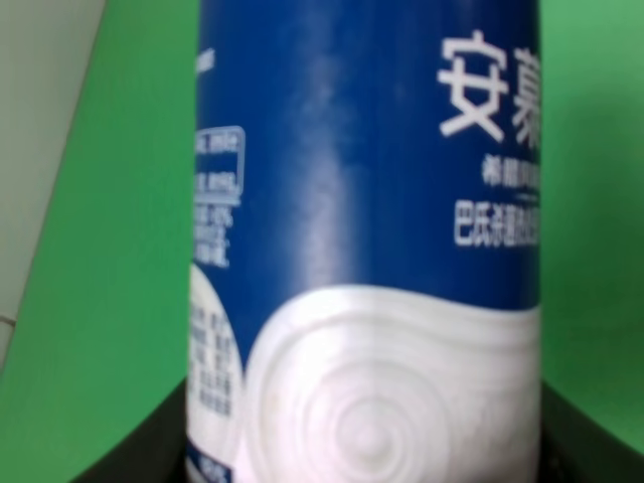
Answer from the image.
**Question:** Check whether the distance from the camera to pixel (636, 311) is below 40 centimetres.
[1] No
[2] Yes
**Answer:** [2] Yes

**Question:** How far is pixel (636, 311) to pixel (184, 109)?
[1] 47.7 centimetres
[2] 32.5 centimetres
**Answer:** [2] 32.5 centimetres

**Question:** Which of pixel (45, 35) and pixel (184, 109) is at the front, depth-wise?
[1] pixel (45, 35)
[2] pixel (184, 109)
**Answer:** [2] pixel (184, 109)

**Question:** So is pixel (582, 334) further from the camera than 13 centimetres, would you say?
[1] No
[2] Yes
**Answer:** [2] Yes

